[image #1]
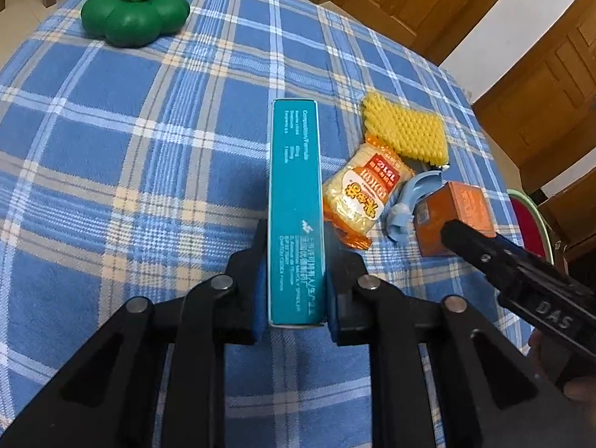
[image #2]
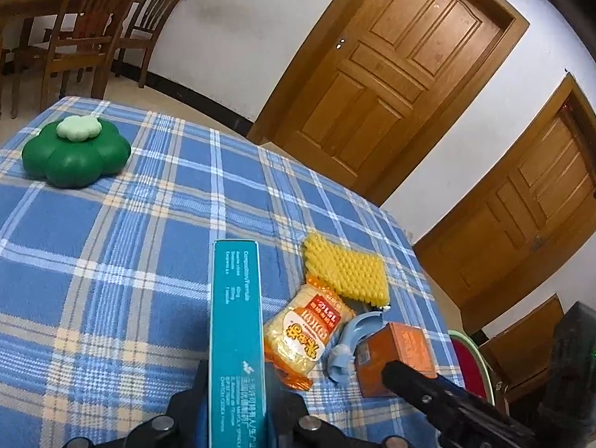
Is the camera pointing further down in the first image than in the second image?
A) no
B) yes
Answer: B
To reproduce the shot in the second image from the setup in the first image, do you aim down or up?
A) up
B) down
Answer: A
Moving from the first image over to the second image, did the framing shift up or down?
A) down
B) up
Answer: B
